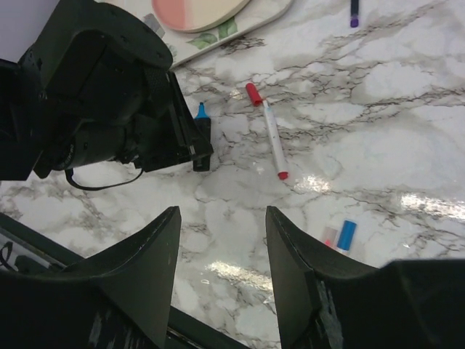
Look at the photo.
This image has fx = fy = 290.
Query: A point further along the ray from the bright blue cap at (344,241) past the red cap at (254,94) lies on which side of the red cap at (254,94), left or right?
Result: left
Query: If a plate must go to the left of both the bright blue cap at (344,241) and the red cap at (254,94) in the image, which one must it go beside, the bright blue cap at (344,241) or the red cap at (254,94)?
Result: the red cap
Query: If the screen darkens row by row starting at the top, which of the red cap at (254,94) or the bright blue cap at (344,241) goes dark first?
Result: the red cap
